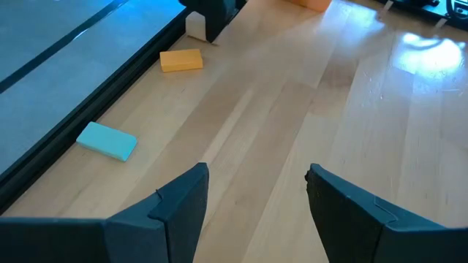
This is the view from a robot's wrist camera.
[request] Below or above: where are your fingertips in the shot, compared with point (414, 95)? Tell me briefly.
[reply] In the shot, the fingertips are below point (414, 95).
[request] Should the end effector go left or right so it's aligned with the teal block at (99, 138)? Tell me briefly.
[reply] Left, that's it.
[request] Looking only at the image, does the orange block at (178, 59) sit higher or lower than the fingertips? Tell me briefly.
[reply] In the image, the orange block at (178, 59) appears higher than the fingertips.
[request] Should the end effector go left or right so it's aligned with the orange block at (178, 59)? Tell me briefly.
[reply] Left, that's it.
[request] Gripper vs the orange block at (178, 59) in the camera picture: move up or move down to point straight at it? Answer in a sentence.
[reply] Camera frame says up.
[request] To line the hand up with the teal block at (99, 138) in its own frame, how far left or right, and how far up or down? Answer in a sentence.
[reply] It's 0.17 m left and 0.04 m down.
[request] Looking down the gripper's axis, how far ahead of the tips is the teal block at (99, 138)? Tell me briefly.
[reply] 0.16 m or so.
